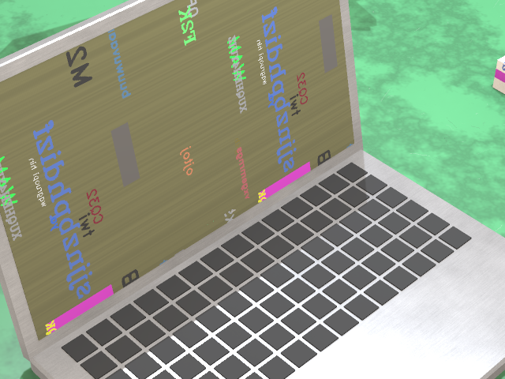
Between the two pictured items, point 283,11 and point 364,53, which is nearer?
point 283,11

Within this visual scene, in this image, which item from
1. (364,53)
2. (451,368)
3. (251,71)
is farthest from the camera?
(364,53)

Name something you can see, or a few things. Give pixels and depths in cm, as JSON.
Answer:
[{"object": "laptop", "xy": [226, 208], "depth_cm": 77.7}]

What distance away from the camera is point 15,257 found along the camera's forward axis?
667mm

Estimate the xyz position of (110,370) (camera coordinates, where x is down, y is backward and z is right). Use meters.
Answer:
(0.109, -0.692, -0.086)

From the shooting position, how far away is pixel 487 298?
74.2cm

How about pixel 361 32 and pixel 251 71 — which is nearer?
pixel 251 71

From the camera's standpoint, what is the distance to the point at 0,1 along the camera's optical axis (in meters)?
1.031

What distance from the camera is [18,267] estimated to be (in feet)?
2.200

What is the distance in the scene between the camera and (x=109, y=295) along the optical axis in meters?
0.727

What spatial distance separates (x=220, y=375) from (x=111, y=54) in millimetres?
201

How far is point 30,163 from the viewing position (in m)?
0.654

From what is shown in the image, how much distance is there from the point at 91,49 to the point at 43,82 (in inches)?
1.41

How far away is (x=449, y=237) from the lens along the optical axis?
0.784 meters

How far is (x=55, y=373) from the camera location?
69.1 centimetres

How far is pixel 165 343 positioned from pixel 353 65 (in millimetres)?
250

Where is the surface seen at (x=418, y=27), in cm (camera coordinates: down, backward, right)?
(-14.2, -100.8, 14.6)

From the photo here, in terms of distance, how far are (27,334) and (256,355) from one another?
0.455 ft
